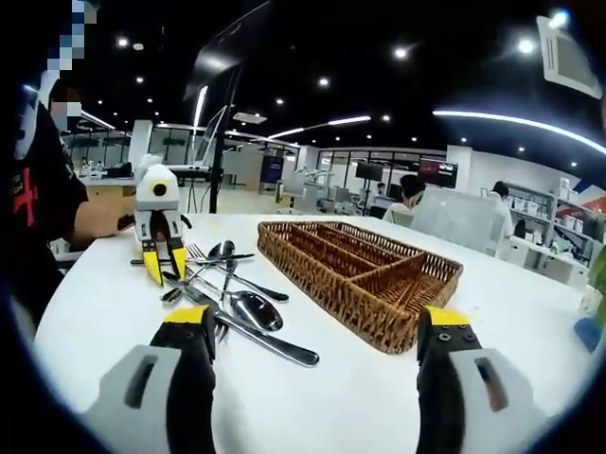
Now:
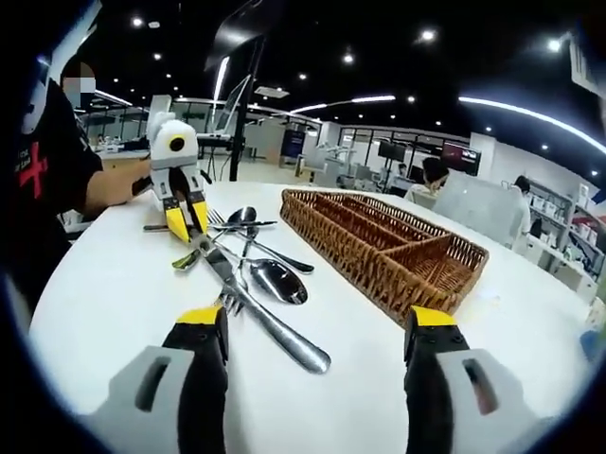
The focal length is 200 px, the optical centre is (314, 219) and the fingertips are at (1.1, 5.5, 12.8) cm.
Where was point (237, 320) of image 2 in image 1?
[221, 345]
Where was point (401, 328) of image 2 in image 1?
[372, 347]
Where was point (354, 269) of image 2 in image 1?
[325, 295]
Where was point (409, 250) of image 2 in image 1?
[378, 274]
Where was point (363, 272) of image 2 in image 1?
[333, 299]
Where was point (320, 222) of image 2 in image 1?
[293, 254]
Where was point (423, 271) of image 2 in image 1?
[396, 292]
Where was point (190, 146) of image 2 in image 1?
[172, 192]
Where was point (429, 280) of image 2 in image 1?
[401, 300]
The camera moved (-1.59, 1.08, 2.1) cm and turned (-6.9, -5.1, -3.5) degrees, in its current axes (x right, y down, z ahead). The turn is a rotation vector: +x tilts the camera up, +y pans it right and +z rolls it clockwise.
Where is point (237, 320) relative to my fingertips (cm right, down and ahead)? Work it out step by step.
In image 1: (221, 345)
Lens distortion: too large to triangulate
Estimated depth: about 15.1 cm
Right of the camera: about -6.8 cm
Down from the camera: about 8.9 cm
Offset = (right, down, depth) - fingertips = (-6.8, 8.9, 15.1) - (1.1, 5.5, 12.8) = (-7.9, 3.4, 2.3) cm
Would closing now pinch that exact spot? no
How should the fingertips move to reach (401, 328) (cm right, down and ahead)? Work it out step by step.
In image 1: (372, 347)
Lens distortion: too large to triangulate
Estimated depth: about 16.5 cm
Right of the camera: about 8.8 cm
Down from the camera: about 11.0 cm
Offset = (right, down, depth) - fingertips = (8.8, 11.0, 16.5) - (1.1, 5.5, 12.8) = (7.7, 5.5, 3.7) cm
Would closing now pinch that exact spot? no
